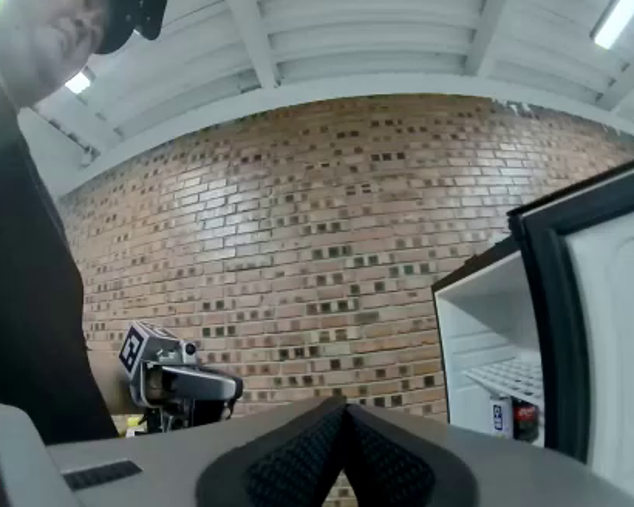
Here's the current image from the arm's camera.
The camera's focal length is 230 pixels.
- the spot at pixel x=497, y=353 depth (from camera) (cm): 44
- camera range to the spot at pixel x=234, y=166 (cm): 129
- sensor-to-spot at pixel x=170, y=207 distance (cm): 130
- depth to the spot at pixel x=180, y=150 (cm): 143
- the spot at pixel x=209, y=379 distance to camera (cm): 23
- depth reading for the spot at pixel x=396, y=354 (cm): 87
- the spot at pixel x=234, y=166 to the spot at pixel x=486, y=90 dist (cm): 169
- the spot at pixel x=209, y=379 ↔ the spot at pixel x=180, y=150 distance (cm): 166
